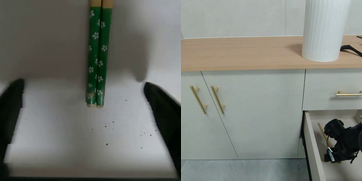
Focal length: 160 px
I want to know how far pixel (x=124, y=168) is from the camera. In centimeters, please. No need to be exact.
19
Can you measure pixel (x=159, y=159) to pixel (x=124, y=168)? In centimeters, please. No need to be exact.
4
How far off is pixel (x=162, y=81) from whoever took this picture? In centimeters, please. No need to be exact.
16
Give me the range from the camera to pixel (x=28, y=90). In centimeters, please. No need to be exact.
14
Compared with pixel (x=159, y=159), is pixel (x=90, y=9) closer to the camera? Return a boolean.
true
Tell me how far into the scene pixel (x=71, y=37) sits, measured from the camera. In centimeters, please. No need to be exact.
13
